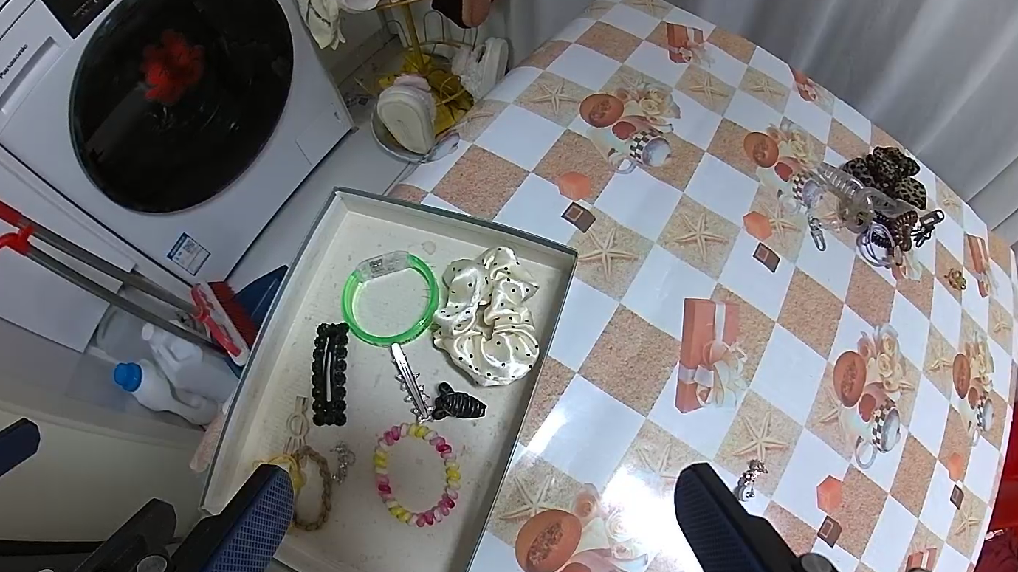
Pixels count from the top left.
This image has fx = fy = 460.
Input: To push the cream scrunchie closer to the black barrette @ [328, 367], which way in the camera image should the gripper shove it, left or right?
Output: left
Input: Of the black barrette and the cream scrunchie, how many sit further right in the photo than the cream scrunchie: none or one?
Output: none
